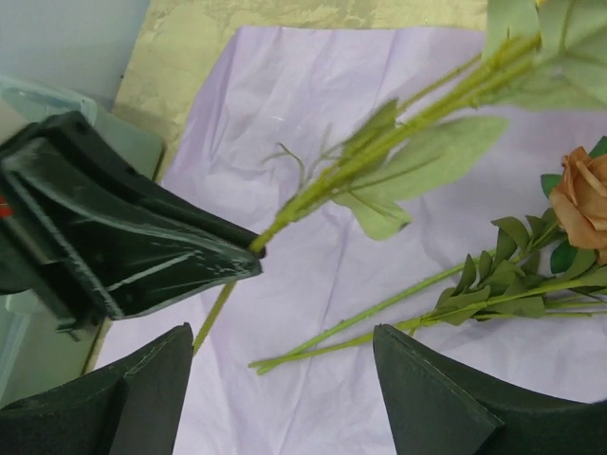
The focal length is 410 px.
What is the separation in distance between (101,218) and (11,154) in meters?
0.044

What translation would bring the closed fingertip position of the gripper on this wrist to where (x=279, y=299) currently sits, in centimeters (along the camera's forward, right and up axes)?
(25.1, -1.6, -3.1)

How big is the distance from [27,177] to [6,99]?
1.133 ft

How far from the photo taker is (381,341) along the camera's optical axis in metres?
0.137

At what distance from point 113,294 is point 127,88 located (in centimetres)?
54.5

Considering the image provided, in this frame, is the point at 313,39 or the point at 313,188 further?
the point at 313,39

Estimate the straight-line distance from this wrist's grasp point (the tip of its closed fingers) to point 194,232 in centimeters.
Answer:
8.4

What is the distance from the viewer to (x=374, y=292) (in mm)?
337

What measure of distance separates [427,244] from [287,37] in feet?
0.919

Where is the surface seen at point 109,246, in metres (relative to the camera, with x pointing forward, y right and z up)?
(0.202, -0.097, -0.010)

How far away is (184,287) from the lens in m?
0.222

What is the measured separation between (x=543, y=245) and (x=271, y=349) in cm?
24.9

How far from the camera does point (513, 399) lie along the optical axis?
72 mm

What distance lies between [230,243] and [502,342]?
7.64 inches

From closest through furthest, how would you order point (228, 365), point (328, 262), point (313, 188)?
point (313, 188), point (328, 262), point (228, 365)

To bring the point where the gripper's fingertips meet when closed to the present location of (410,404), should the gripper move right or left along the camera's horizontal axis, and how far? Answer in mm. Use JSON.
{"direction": "right", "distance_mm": 35}

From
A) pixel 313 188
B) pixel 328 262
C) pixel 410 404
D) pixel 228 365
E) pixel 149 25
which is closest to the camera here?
pixel 410 404

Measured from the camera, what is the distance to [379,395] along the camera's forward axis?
321 mm

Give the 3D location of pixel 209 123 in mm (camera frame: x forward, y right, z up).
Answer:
(509, -118, 129)

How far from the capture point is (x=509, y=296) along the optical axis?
0.835 feet

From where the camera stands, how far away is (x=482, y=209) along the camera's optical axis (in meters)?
0.300

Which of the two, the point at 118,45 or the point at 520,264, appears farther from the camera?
the point at 118,45

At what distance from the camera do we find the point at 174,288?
0.222 meters

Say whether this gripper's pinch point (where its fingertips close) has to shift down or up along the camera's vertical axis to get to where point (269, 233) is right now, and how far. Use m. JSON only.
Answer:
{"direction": "up", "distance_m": 0.035}

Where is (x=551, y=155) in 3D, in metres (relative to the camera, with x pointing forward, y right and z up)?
(0.280, 0.166, 0.048)

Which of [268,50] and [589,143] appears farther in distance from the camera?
[268,50]

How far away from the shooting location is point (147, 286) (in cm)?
22.0
